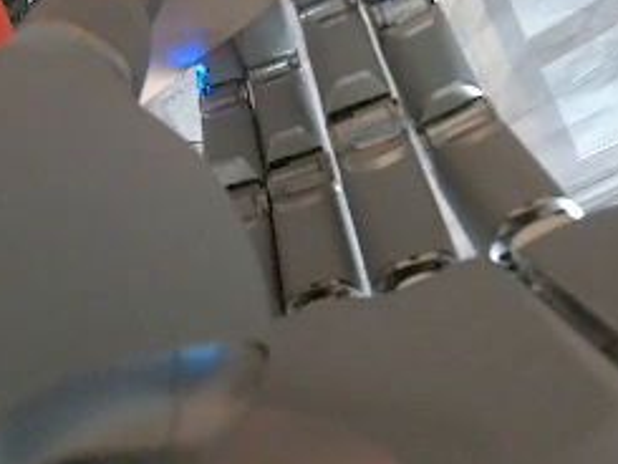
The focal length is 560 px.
In this image, the depth of the spot at pixel (x=606, y=175) is roughly 652 millimeters.
The actual distance between the spot at pixel (x=586, y=76) and the spot at pixel (x=500, y=99) is close to 79 millimeters.
Along the camera's viewing axis, the spot at pixel (x=556, y=142) is 627 millimeters out.
The depth of the spot at pixel (x=490, y=31) is 566 millimeters.
Relative to the camera, the spot at pixel (x=500, y=99) sits at a depth of 600 millimeters.
The photo places the spot at pixel (x=586, y=76) at a depth of 592 millimeters.
As the crow flies, the spot at pixel (x=606, y=175) to the spot at pixel (x=490, y=31) is 201 millimeters.
